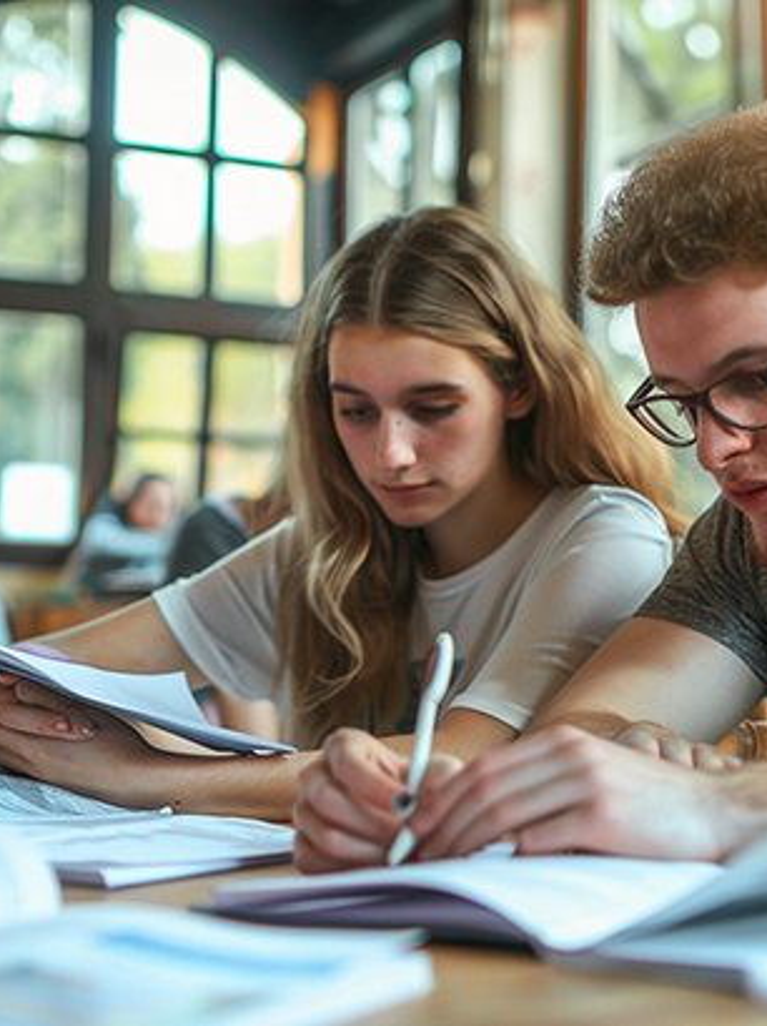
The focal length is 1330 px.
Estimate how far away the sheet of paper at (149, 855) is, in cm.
87.4
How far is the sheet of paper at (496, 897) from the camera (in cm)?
62.6
